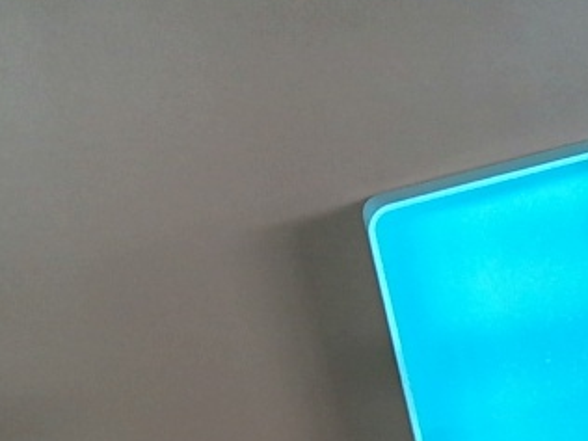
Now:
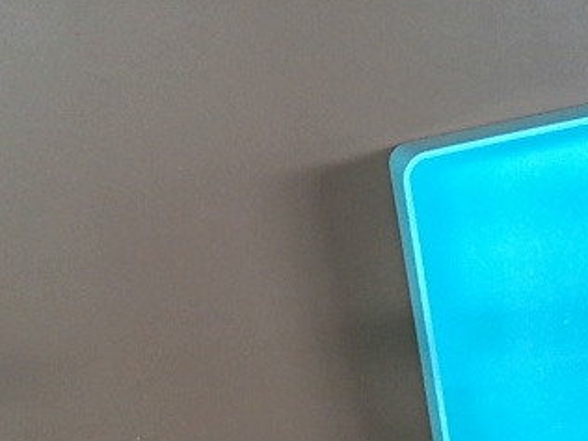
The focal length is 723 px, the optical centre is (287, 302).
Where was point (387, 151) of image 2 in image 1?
[361, 203]
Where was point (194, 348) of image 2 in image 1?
[184, 401]
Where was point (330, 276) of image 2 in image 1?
[312, 325]
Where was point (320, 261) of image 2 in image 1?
[302, 311]
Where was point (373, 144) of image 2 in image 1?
[347, 197]
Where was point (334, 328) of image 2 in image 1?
[319, 375]
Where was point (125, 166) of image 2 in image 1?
[110, 228]
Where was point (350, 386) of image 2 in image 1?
[338, 431]
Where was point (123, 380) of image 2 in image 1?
[116, 434]
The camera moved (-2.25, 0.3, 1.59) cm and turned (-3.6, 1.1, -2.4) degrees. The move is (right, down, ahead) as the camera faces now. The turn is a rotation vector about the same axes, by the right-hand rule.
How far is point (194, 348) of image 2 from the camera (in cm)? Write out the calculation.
Same point in image 1: (184, 401)
Lens distortion: small
Corrected for the turn = (184, 401) rotated by (3.6, -1.1, 2.4) degrees = (167, 351)
Disparity in x = 167 - 194 = -27 px
Pixels from centre = 167 - 287 = -120 px
Depth = (focal length * move right - pixels from centre * move ahead) / disparity = (723 * (-2.25) - (-120) * 1.59) / (-27) = (-1626.75 - (-190.8)) / (-27) = -1435.95 / (-27) = 53.2 cm
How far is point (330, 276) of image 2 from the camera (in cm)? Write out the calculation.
Same point in image 1: (312, 325)
Lens distortion: small
Corrected for the turn = (312, 325) rotated by (3.6, -1.1, 2.4) degrees = (298, 280)
Disparity in x = 298 - 330 = -32 px
Pixels from centre = 298 - 287 = 11 px
Depth = (focal length * move right - pixels from centre * move ahead) / disparity = (723 * (-2.25) - 11 * 1.59) / (-32) = (-1626.75 - 17.49) / (-32) = -1644.24 / (-32) = 51.4 cm
